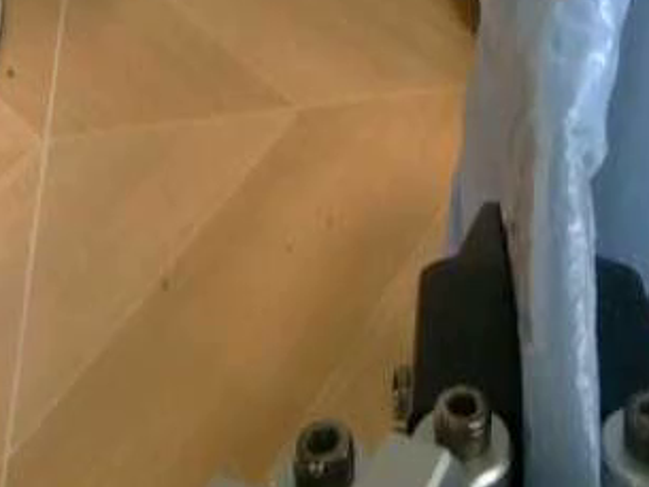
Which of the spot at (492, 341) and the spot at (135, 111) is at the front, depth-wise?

The spot at (492, 341).

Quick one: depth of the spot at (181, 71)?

61.3cm.

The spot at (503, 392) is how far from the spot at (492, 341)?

0.7cm.

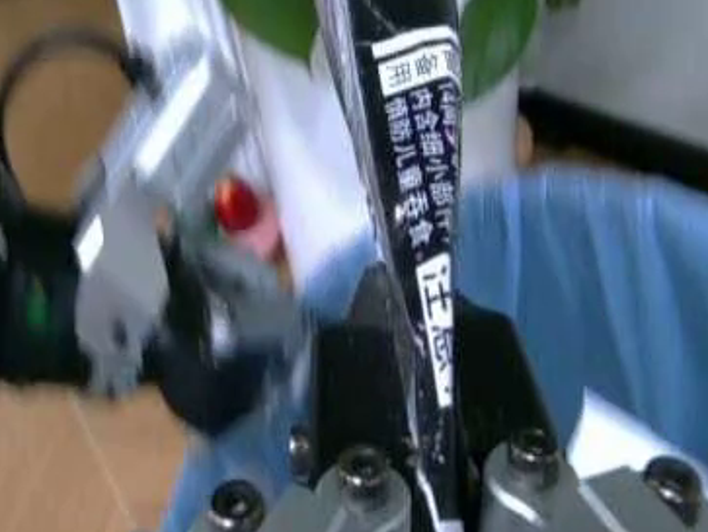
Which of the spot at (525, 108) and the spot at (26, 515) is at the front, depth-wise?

The spot at (26, 515).

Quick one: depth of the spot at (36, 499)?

81.7cm.

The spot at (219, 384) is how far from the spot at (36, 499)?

72.6cm.

